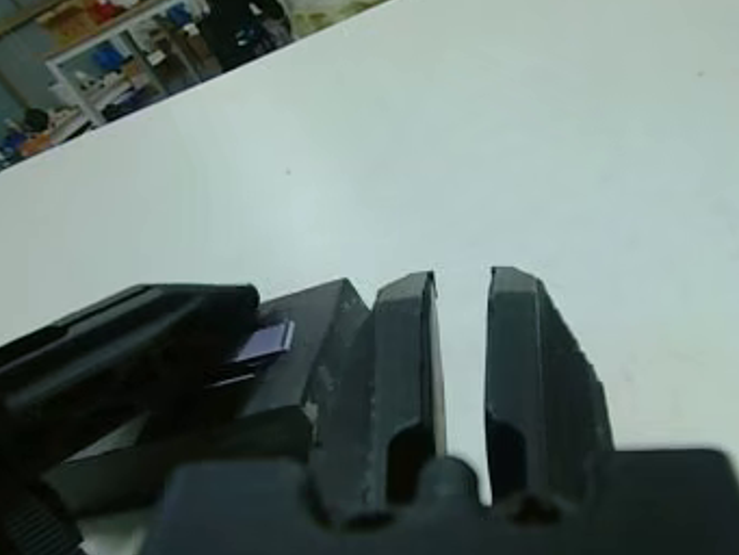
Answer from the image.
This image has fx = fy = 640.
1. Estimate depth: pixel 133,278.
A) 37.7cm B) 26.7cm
A)
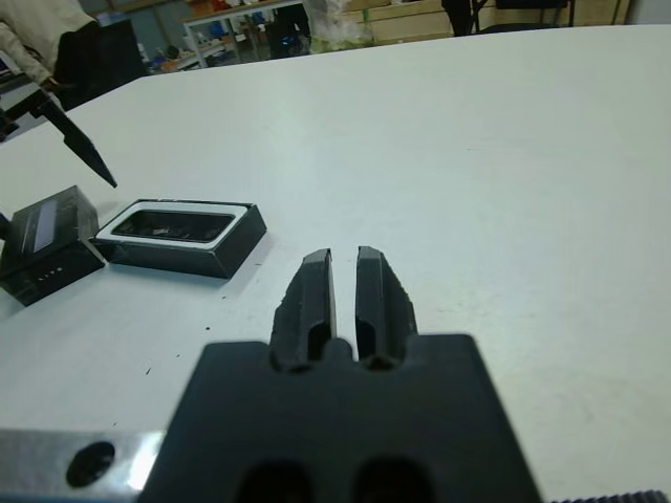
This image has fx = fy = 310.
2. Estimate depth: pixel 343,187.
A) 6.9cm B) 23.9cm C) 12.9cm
B)
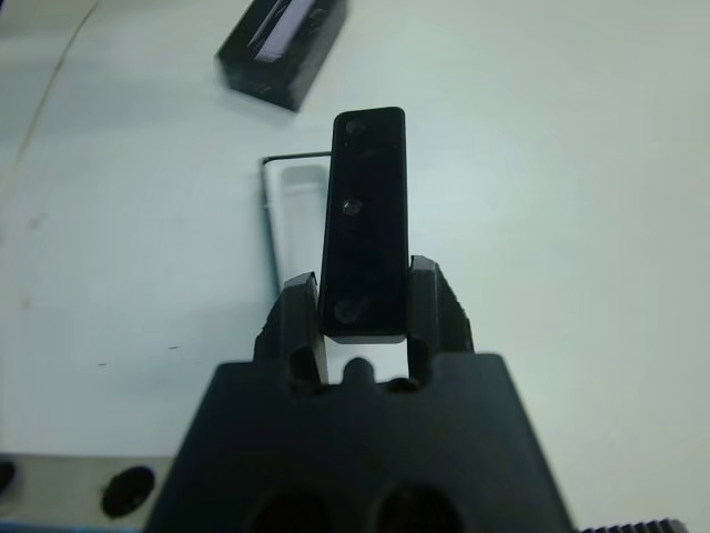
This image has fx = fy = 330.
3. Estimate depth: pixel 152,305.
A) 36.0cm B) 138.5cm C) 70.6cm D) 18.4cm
D)
